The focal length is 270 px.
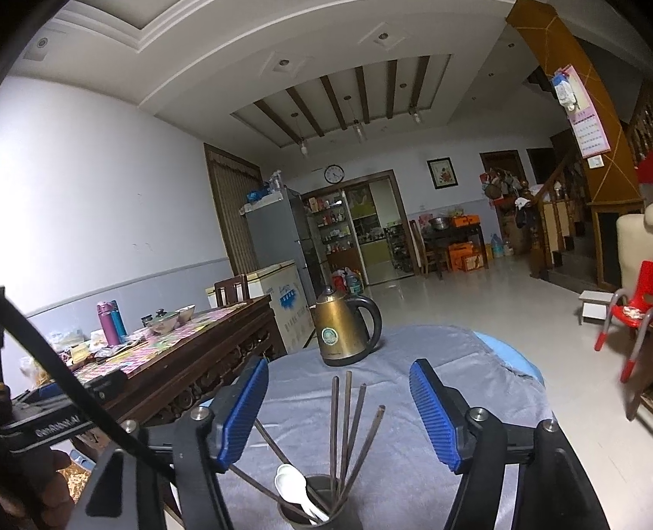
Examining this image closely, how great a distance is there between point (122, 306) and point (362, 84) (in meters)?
3.282

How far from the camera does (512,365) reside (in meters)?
0.450

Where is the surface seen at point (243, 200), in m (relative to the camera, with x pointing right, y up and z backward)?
(-1.169, 0.924, -3.523)

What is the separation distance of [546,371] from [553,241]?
216.0 cm

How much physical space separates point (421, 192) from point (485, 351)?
14.886ft

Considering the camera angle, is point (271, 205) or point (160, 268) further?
point (271, 205)

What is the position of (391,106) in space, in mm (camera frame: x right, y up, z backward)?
(942, 2426, -3404)

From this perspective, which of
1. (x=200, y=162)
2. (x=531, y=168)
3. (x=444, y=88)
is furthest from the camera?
(x=531, y=168)

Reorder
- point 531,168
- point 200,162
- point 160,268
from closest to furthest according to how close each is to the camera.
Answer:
point 160,268 < point 200,162 < point 531,168

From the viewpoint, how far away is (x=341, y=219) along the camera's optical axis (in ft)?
16.690

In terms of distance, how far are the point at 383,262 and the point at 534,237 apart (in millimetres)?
3051

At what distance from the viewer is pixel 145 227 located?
1720 mm

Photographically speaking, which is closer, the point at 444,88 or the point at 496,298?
the point at 496,298

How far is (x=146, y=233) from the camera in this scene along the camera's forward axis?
5.649 feet

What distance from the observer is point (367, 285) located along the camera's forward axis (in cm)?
484.7

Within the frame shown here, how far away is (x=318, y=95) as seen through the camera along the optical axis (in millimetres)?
2828

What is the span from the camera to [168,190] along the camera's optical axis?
6.728 feet

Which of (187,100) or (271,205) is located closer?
(187,100)

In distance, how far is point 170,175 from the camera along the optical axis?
83.14 inches

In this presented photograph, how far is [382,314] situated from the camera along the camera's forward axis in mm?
3009

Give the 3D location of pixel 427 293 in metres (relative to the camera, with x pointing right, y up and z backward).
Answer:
(1.326, -0.362, -3.303)

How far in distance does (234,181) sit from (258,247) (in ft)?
3.312

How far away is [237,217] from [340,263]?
233.0 centimetres
